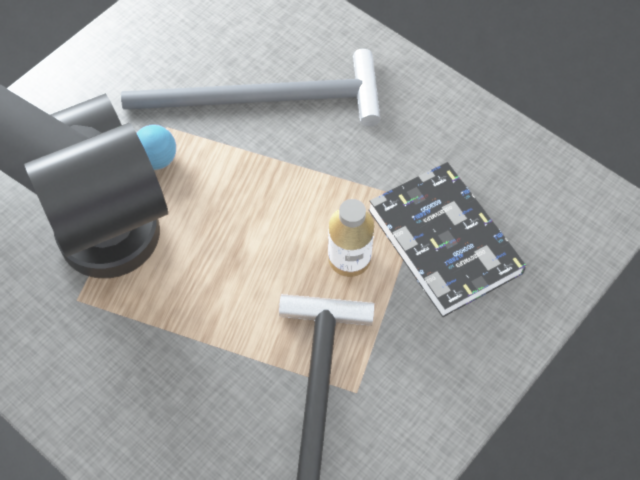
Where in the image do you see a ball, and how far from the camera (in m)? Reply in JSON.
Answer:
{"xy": [158, 145], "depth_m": 1.187}

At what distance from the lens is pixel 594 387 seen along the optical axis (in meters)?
1.978

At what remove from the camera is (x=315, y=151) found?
1246 millimetres

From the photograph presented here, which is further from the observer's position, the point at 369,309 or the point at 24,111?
the point at 369,309

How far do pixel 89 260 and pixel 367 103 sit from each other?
1.350 ft

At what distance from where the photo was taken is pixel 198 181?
1.223 m

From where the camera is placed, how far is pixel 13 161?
905 millimetres

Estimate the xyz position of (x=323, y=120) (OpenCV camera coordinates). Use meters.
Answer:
(0.005, -0.160, 1.270)

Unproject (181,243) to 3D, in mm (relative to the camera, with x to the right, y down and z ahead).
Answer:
(-172, 4, 1179)

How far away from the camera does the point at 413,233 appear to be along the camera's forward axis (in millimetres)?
1160

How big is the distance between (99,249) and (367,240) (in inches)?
12.63

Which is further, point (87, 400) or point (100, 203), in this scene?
point (87, 400)

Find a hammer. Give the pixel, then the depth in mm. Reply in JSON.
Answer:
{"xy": [320, 367], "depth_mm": 1074}

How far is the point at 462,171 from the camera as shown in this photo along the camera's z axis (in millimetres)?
1231

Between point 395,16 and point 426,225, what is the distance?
1.417m

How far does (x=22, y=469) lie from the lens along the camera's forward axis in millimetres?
1894

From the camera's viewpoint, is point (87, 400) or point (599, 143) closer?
point (87, 400)

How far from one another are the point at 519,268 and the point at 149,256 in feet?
1.469

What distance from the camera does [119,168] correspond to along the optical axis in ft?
2.815
